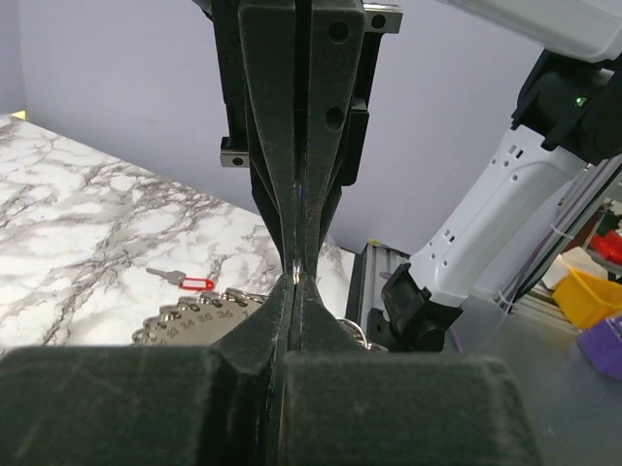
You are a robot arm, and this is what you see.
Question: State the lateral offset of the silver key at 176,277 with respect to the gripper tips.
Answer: Roughly 18.1 centimetres to the left.

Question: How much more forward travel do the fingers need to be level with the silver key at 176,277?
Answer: Roughly 21.1 centimetres.

